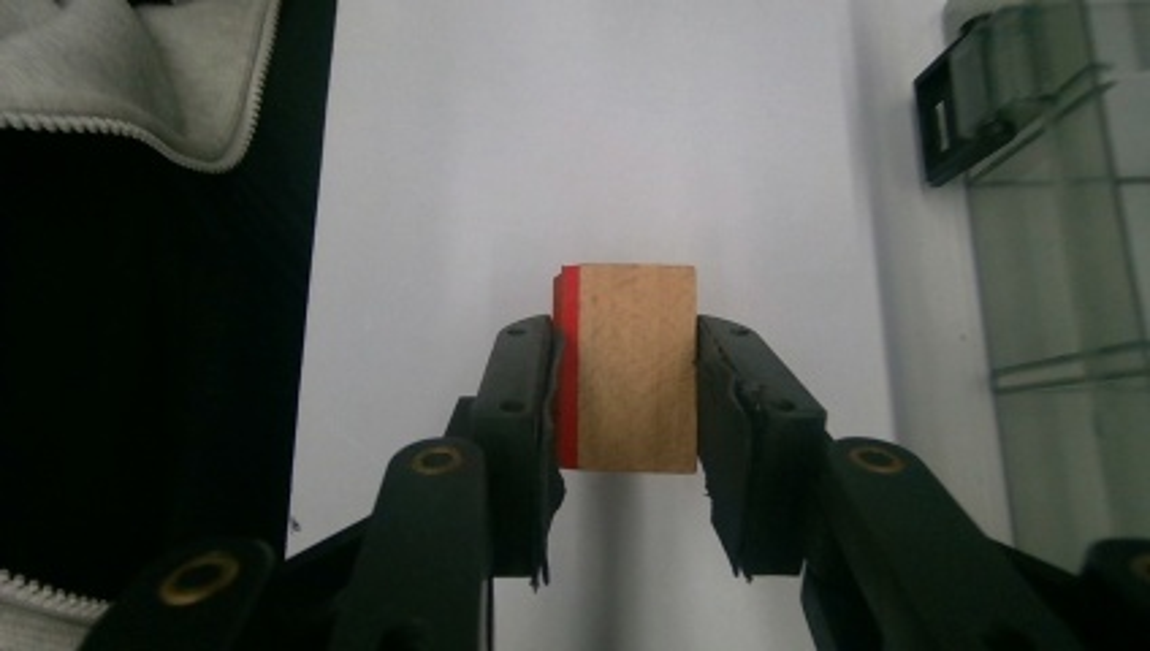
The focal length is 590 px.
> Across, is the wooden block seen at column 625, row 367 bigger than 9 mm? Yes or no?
Yes
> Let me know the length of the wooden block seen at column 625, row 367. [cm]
3.0 cm
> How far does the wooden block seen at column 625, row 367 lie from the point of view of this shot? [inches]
3.4 in
